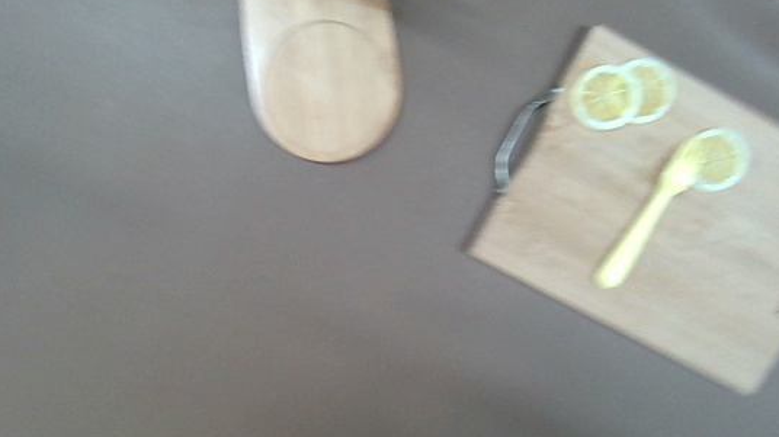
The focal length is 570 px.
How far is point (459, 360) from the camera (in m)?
0.579
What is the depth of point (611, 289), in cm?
55.0
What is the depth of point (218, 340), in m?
0.576
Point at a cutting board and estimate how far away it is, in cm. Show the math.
Location: (715, 295)
Edges: (612, 327), (735, 100)
Apparent span = sqrt((735 - 612)**2 + (327 - 100)**2) = 258 px
Actual span ~ 24.1 cm
Depth = focal length * actual span / apparent span = 570 * 24.1 / 258 = 53.2 cm
